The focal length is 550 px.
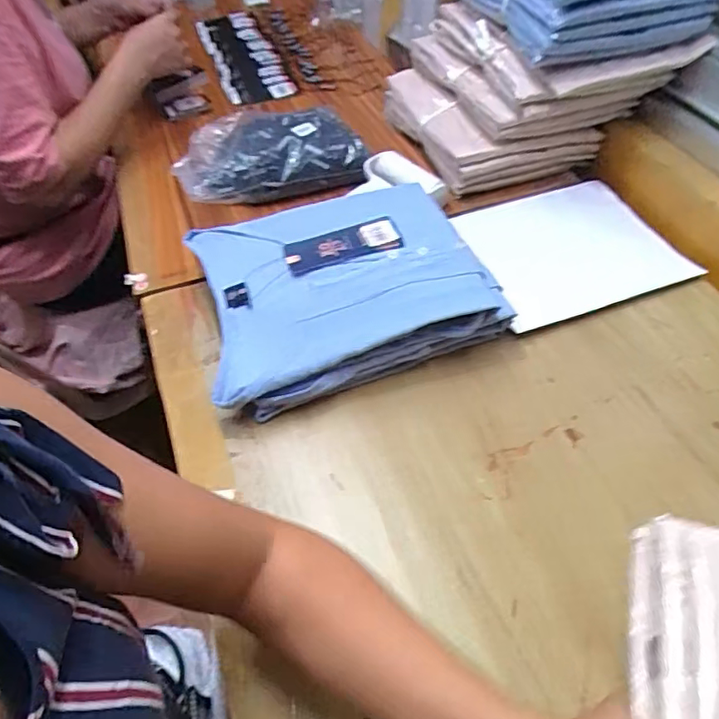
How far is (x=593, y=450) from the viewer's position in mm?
505

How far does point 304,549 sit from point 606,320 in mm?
427

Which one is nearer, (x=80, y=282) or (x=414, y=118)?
(x=414, y=118)

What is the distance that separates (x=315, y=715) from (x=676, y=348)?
0.483 metres

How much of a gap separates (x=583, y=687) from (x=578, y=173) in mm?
652

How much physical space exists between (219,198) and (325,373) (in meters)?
0.345

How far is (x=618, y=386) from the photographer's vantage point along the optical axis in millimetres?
542

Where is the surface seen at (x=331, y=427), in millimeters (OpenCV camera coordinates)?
(-26, 65, 521)

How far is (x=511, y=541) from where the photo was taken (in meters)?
0.454

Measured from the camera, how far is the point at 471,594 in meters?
0.428

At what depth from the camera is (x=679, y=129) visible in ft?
2.249

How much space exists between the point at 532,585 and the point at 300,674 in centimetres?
18.8

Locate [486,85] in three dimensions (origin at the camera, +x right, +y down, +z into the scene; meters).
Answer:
(0.165, -0.356, 0.717)

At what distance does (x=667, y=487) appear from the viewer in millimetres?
477

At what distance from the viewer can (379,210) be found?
59.4 centimetres

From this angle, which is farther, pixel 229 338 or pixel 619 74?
pixel 619 74

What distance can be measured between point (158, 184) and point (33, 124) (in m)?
0.164

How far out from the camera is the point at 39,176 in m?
0.695

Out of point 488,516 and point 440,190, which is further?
point 440,190

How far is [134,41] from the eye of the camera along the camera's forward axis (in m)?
0.806

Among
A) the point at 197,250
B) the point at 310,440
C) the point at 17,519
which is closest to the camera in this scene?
the point at 17,519

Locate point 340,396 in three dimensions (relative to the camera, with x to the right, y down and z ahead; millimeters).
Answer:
(-18, 36, 540)

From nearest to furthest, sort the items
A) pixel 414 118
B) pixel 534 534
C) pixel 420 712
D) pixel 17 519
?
pixel 17 519, pixel 420 712, pixel 534 534, pixel 414 118
